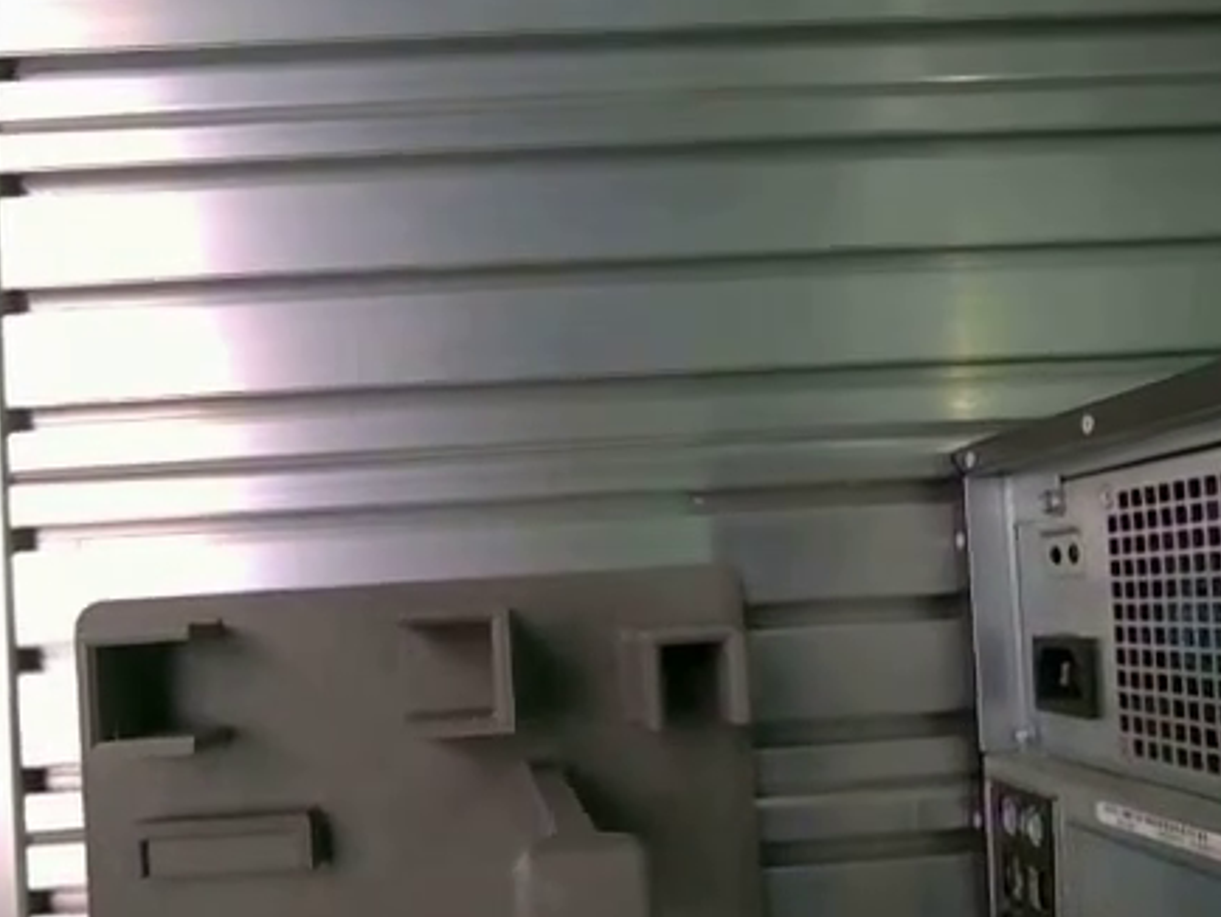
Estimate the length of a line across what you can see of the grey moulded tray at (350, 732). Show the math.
Actual size ≈ 21.6 cm
Edge pixels: (92, 891), (757, 840)
Size in the image = sqrt((757 - 92)^2 + (891 - 840)^2) = 667 px
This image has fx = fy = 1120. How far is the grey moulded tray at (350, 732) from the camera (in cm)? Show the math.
Distance from the camera = focal length * actual size / size in the image = 1120 * 21.6 / 667 = 36.3 cm
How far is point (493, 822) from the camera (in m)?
0.361
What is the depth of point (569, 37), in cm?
37.6
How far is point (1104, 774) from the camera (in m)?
0.311
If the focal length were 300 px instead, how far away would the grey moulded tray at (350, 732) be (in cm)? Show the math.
Distance from the camera = focal length * actual size / size in the image = 300 * 21.6 / 667 = 9.7 cm
